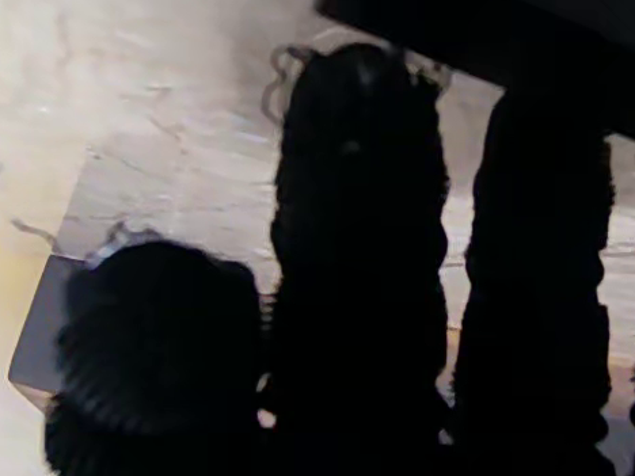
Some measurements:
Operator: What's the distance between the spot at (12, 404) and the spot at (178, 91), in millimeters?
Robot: Just about 520mm.
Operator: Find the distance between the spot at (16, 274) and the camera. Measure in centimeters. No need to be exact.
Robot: It's 64cm away.
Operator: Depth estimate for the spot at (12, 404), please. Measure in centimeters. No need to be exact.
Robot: Somewhere near 62cm.
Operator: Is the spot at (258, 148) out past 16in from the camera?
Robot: no
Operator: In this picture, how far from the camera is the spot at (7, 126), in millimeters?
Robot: Roughly 236mm.
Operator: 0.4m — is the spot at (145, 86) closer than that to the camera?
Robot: yes
